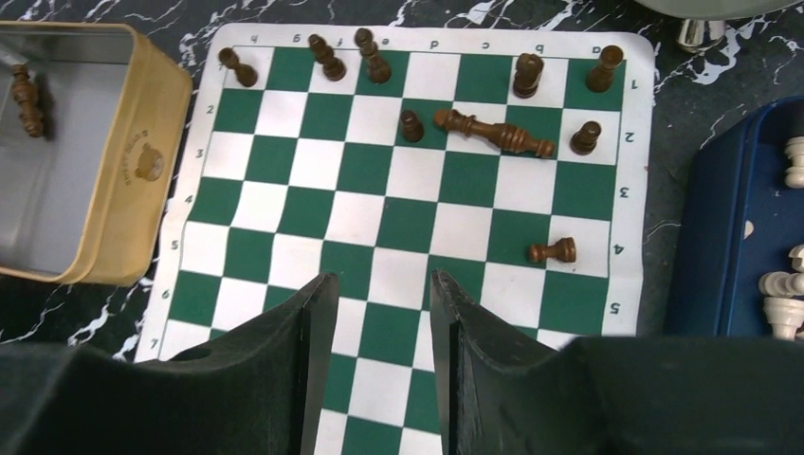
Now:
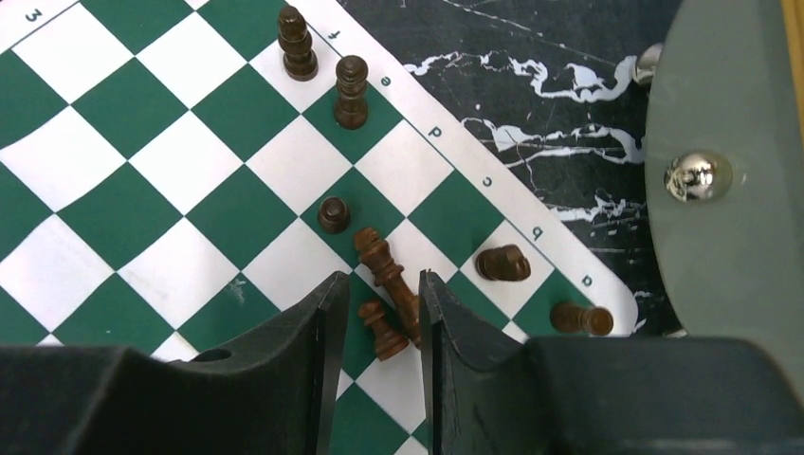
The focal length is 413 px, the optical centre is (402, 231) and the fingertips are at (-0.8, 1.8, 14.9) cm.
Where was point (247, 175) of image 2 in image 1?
[353, 146]
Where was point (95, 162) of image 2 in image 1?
[275, 197]
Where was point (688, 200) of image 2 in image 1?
out of view
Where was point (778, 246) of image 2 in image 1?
out of view
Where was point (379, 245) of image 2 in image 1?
[451, 112]
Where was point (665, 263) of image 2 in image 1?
out of view
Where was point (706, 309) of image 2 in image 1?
out of view
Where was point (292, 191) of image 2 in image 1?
[381, 135]
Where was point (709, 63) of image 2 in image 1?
out of view
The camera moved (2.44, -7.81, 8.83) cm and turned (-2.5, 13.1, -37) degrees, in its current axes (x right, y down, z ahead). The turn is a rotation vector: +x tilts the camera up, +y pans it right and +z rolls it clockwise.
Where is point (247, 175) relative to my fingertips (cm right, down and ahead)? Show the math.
Same point in image 1: (353, 146)
Lens distortion: small
Without the rotation = (353, 146) rotated by (2.5, -13.1, 37) degrees = (330, 81)
Parallax in y = 81 - 175 = -94 px
Pixels from centre = 81 - 231 = -150 px
Depth = (focal length * move down - pixels from centre * move ahead) / parallax = (413 * (-7.81) - (-150) * 8.83) / (-94) = (-3225.53 - (-1324.5)) / (-94) = -1901.03 / (-94) = 20.2 cm
Right of the camera = (x - centre x) * depth / focal length = (247 - 402) * 20.2 / 413 = -7.6 cm
Down from the camera = (y - centre y) * depth / focal length = (175 - 231) * 20.2 / 413 = -2.7 cm
Offset = (right, down, depth) - fingertips = (-7.6, -2.7, 20.2) - (-0.8, 1.8, 14.9) = (-6.8, -4.5, 5.3) cm
Is that point where the fingertips would close? no
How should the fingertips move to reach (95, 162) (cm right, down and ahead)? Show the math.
Same point in image 1: (275, 197)
Lens distortion: small
Without the rotation = (275, 197) rotated by (2.5, -13.1, 37) degrees = (226, 68)
Parallax in x = 226 - 95 = 131 px
Pixels from centre = 226 - 402 = -176 px
Depth = (focal length * move right - pixels from centre * move ahead) / parallax = (413 * 2.44 - (-176) * 8.83) / 131 = (1007.72 - (-1554.08)) / 131 = 2561.8 / 131 = 19.6 cm
Right of the camera ~ -14.8 cm
Down from the camera ~ -3.3 cm
Offset = (right, down, depth) - fingertips = (-14.8, -3.3, 19.6) - (-0.8, 1.8, 14.9) = (-14.0, -5.1, 4.7) cm
Is that point where the fingertips would close? no
